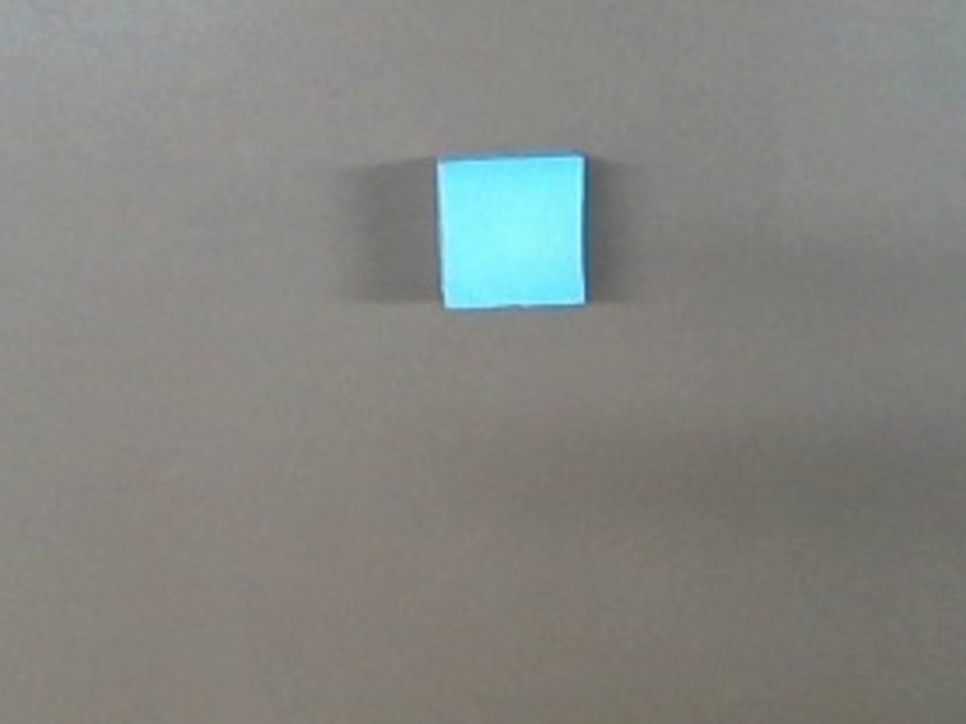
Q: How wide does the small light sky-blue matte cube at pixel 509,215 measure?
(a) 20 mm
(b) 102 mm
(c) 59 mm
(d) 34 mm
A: c
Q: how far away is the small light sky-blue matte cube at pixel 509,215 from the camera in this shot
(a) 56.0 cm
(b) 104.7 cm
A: a
